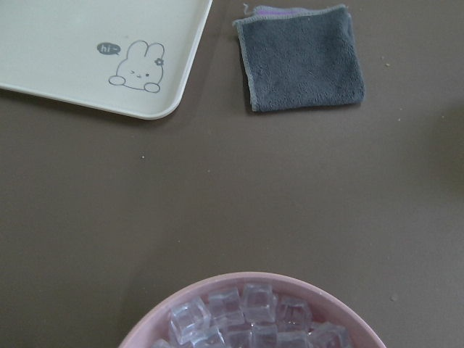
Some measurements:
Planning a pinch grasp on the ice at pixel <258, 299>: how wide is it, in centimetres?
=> about 2.5 centimetres
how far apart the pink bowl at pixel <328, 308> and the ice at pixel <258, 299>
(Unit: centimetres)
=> about 4.9 centimetres
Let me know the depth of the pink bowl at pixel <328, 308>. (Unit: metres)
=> about 0.232 metres
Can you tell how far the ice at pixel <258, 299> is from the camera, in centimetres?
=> about 24.3 centimetres
